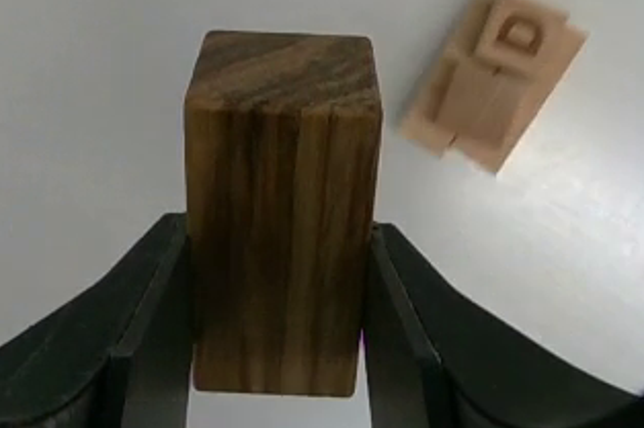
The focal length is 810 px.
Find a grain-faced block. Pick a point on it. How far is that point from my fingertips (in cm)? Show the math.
Where the fingertips would meet: pixel (274, 233), depth ≈ 14.9 cm
Grain-faced block: pixel (282, 107), depth ≈ 11.6 cm
Ahead = object depth - fingertip depth = 11.6 - 14.9 = -3.3 cm
Right of the fingertips ≈ 0.2 cm
Down from the fingertips ≈ -2.3 cm
Distance = √(ahead² + right² + down²) = √((-3.3)² + 0.2² + (-2.3)²) = 4.0 cm
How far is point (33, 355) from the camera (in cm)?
8.0
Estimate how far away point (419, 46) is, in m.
0.393
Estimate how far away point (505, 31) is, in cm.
35.7
